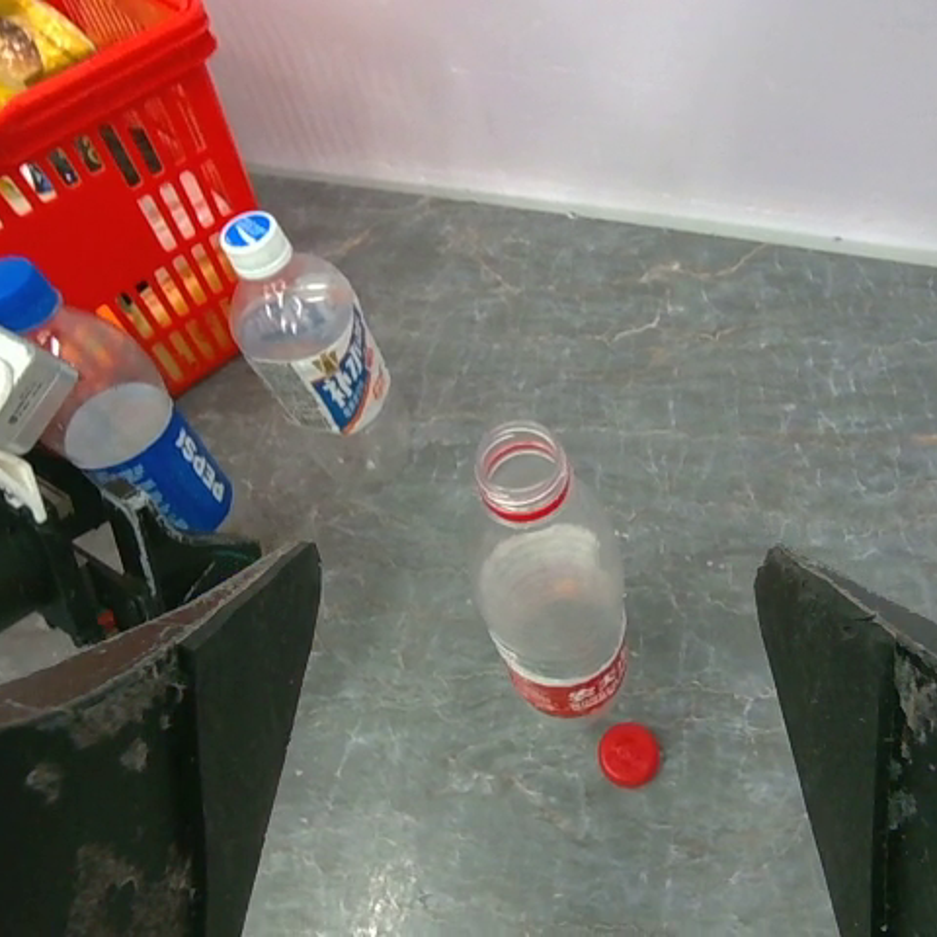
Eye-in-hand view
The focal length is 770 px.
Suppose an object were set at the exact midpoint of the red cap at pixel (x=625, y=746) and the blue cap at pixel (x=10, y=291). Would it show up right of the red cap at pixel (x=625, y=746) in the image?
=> No.
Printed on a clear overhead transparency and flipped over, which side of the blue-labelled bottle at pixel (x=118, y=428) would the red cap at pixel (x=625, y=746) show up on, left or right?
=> Left.
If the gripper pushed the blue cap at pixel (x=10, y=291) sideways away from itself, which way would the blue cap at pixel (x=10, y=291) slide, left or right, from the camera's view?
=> Left.
